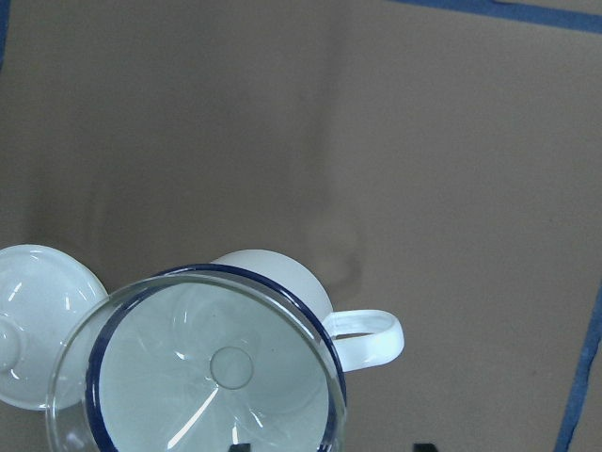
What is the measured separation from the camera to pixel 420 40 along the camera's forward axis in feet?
0.827

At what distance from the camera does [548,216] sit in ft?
0.833

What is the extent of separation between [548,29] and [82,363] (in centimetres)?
29.8

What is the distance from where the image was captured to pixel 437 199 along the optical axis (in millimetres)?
260

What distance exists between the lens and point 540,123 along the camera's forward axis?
25.0cm

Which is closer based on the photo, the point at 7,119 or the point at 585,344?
the point at 585,344

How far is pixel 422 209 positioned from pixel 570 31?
0.127m

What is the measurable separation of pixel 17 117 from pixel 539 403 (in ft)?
1.234

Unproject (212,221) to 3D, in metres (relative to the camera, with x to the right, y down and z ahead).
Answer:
(-0.056, -0.004, 0.277)

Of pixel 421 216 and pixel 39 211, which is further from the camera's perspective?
pixel 39 211

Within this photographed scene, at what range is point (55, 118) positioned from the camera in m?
0.281

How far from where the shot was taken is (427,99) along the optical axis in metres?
0.255

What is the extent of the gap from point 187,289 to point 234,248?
8.8 cm

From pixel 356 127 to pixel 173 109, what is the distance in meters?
0.114

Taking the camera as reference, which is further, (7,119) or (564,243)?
(7,119)

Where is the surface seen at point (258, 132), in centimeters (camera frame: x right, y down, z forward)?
(-2.6, -5.9, 26.8)

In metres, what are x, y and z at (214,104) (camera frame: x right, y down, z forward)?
(-0.053, -0.076, 0.269)

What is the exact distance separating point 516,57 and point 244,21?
160 mm

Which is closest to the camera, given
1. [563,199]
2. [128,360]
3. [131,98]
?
[128,360]

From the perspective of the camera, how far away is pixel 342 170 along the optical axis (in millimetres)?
265

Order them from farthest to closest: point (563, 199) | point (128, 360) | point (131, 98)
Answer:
point (131, 98) > point (563, 199) > point (128, 360)

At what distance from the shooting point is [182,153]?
27.4 centimetres

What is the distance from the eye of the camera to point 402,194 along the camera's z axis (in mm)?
262
